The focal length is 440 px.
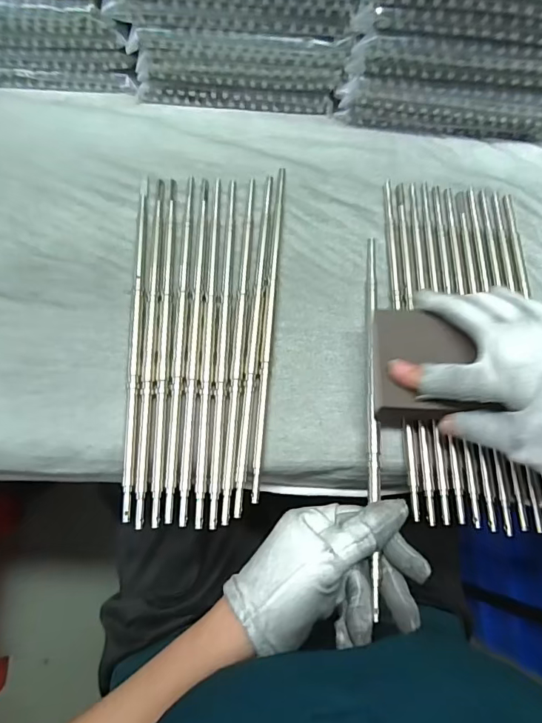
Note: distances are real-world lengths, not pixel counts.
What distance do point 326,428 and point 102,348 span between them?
0.167 meters

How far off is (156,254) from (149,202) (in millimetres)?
49

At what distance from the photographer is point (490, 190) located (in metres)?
0.373

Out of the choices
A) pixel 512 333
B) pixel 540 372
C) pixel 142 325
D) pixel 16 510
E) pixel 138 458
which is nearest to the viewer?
pixel 540 372

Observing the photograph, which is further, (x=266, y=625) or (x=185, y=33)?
(x=185, y=33)

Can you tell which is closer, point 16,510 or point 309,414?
point 309,414

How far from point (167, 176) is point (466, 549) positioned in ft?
2.874

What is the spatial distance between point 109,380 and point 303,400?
13.5cm

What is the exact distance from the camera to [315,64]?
35.4 cm

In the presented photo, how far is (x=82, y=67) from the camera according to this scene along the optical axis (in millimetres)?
381

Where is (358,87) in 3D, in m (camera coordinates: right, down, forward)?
(0.071, -0.222, 0.358)

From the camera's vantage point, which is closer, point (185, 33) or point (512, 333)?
point (512, 333)

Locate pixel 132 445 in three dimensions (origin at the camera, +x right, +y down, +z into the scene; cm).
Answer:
(-9.0, 5.5, 28.8)

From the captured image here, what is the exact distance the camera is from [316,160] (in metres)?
0.379

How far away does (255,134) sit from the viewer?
0.386 meters

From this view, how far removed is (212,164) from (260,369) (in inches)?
7.36

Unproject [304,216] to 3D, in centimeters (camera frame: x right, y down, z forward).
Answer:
(2.7, -11.8, 36.0)

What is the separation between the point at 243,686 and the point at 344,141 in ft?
1.308

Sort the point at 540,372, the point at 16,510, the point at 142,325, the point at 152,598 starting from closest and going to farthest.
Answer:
the point at 540,372
the point at 142,325
the point at 152,598
the point at 16,510

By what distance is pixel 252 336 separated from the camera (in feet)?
1.039

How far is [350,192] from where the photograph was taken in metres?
0.369

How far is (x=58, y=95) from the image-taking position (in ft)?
1.280

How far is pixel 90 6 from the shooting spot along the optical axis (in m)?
0.336
